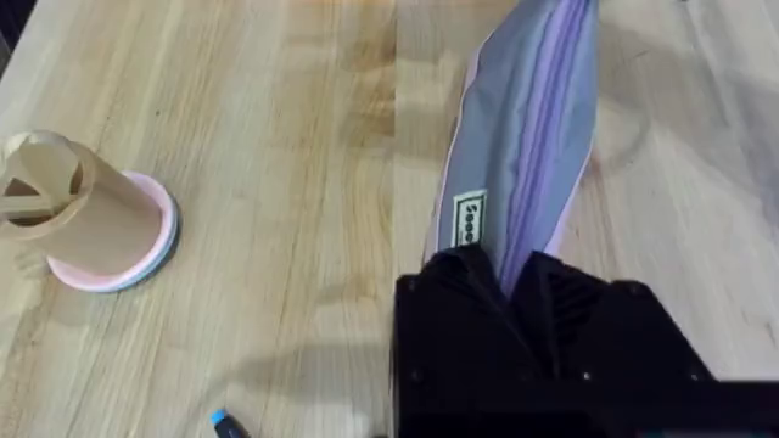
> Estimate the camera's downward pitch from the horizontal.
66°
